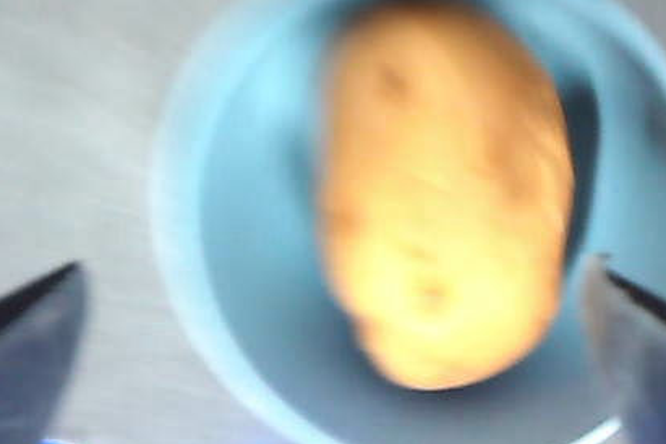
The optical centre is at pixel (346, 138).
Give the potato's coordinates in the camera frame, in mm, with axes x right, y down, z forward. 21, 5, 155
